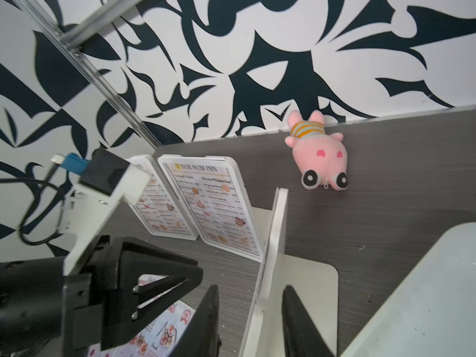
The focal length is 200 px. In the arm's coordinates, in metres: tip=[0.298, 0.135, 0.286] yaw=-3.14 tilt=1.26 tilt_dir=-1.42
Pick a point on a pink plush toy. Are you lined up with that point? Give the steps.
Pink plush toy: pixel (320, 154)
Going straight down, the gripper lands at: (335, 353)
Gap right in the picture ≈ 0.051 m (as if seen from straight overhead; perspective puts the point's pixel left of the landing spot)
Gap up in the picture ≈ 0.273 m
Picture right, in the arm's axes = (cos(yaw), sin(yaw)) = (cos(-3.14), sin(-3.14)) = (-1.000, -0.002)
Picture up, in the arm's axes = (-sin(yaw), cos(yaw)) = (0.002, -1.000)
Move = gap right × picture right + gap up × picture up = 0.051 × (-1.000, -0.002) + 0.273 × (0.002, -1.000) = (-0.050, -0.273) m
Target = tip + move = (0.298, 0.135) + (-0.050, -0.273) = (0.248, -0.138) m
Distance to move = √((-0.050)² + (-0.273)²) = 0.278 m
Lined up (within 0.02 m)? 0.278 ≥ 0.02, so no
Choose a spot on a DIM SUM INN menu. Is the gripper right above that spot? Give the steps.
DIM SUM INN menu: pixel (207, 179)
Going straight down, the gripper lands at: (335, 353)
Gap right in the picture ≈ -0.123 m
Gap up in the picture ≈ 0.186 m
Picture right, in the arm's axes = (cos(yaw), sin(yaw)) = (cos(-3.14), sin(-3.14)) = (-1.000, -0.002)
Picture up, in the arm's axes = (-sin(yaw), cos(yaw)) = (0.002, -1.000)
Move = gap right × picture right + gap up × picture up = -0.123 × (-1.000, -0.002) + 0.186 × (0.002, -1.000) = (0.123, -0.186) m
Target = tip + move = (0.298, 0.135) + (0.123, -0.186) = (0.421, -0.051) m
Distance to move = √(0.123² + (-0.186)²) = 0.223 m
Lined up (within 0.02 m)? 0.223 ≥ 0.02, so no
